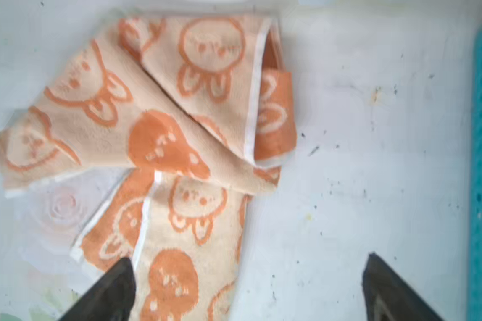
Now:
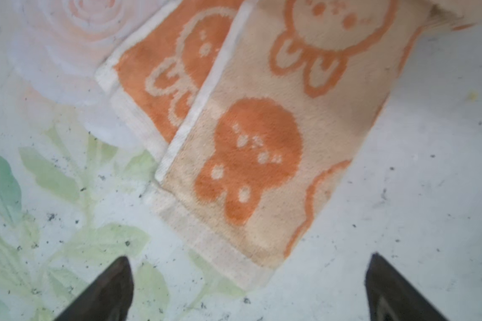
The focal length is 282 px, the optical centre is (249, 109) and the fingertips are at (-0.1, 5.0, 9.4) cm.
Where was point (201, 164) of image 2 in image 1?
[142, 301]
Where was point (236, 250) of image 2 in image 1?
out of view
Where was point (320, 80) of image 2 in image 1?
[202, 234]
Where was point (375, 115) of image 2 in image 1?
[237, 252]
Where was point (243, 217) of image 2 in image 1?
out of view
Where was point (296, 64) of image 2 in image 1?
[186, 225]
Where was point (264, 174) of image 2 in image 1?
[180, 303]
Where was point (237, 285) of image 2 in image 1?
out of view
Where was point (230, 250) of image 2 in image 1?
out of view
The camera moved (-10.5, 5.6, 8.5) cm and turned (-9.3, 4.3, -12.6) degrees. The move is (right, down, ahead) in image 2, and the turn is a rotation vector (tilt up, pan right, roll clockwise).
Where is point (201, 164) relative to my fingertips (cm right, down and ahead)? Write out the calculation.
Match in image 1: (142, 301)
Lens distortion: small
Without the rotation = (142, 301) rotated by (9.3, -4.3, 12.6) degrees = (94, 218)
Parallax in x = 94 - 201 = -107 px
Pixels from centre = 94 - 249 = -155 px
Depth = (focal length * move right - pixels from centre * move ahead) / parallax = (282 * (-10.5) - (-155) * 8.5) / (-107) = (-2961 - (-1317.5)) / (-107) = -1643.5 / (-107) = 15.4 cm
Right of the camera ~ -2.6 cm
Down from the camera ~ 2.8 cm
Offset = (right, down, depth) - fingertips = (-2.6, 2.8, 15.4) - (-0.1, 5.0, 9.4) = (-2.5, -2.2, 6.0) cm
If I closed now, would that point be between the fingertips? no
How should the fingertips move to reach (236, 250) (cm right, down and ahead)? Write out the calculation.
Match in image 1: out of view, so can't triangulate
Depth ~ 16.2 cm
Right of the camera ~ -0.7 cm
Down from the camera ~ 7.5 cm
Offset = (right, down, depth) - fingertips = (-0.7, 7.5, 16.2) - (-0.1, 5.0, 9.4) = (-0.6, 2.5, 6.8) cm
If I closed now, would that point be between the fingertips? no
